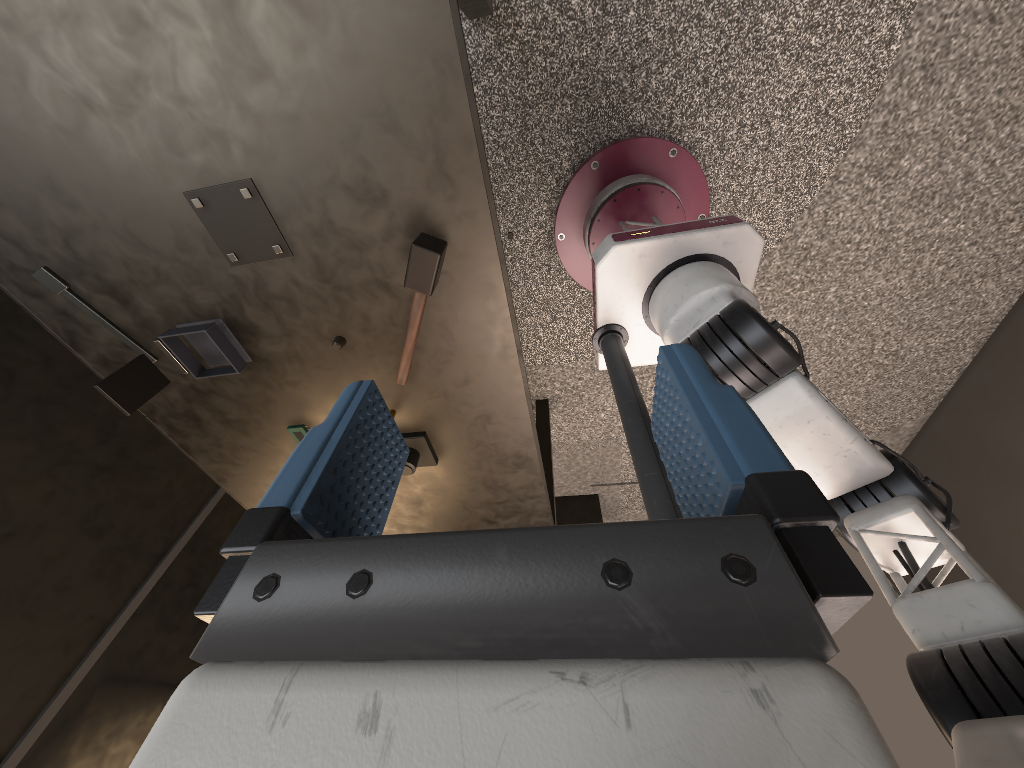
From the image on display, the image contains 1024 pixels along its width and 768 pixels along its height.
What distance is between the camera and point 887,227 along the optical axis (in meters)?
1.360

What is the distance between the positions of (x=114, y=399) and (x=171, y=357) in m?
0.148

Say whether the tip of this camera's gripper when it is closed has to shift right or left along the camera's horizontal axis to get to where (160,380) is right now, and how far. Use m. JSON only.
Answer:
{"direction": "left", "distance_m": 0.784}

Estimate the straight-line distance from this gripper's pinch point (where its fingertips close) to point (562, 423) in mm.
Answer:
1978

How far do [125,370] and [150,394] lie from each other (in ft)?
0.215

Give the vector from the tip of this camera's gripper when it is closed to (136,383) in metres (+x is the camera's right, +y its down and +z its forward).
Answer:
(-0.789, -0.009, 0.628)

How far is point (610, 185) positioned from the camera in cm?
125.2

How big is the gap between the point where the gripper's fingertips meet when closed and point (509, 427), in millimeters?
880

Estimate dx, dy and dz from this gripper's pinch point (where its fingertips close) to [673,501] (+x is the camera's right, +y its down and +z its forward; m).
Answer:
(0.230, 0.161, 0.389)

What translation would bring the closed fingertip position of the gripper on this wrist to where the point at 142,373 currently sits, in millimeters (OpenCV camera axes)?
(-790, -30, 641)

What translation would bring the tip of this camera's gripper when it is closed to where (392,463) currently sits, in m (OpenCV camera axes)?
(-0.045, 0.021, 0.000)

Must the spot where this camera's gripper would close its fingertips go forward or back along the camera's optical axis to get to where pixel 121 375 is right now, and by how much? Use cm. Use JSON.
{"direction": "forward", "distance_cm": 60.3}

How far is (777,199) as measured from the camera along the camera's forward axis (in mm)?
1317

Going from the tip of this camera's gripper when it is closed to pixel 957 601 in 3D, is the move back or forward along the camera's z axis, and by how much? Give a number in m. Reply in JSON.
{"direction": "forward", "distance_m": 0.272}

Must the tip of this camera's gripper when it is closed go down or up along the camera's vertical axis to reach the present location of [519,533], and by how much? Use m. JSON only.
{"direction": "down", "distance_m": 0.019}

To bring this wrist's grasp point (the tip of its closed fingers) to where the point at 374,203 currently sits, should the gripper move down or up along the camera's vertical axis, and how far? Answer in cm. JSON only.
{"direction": "up", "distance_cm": 33.4}

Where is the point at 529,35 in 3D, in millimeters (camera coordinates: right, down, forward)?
(52, -1033, 1073)

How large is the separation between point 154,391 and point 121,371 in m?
0.070

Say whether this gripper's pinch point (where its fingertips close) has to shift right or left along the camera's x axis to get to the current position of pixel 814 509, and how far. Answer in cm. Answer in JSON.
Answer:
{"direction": "right", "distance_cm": 5.2}

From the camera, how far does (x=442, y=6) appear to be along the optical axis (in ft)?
1.624
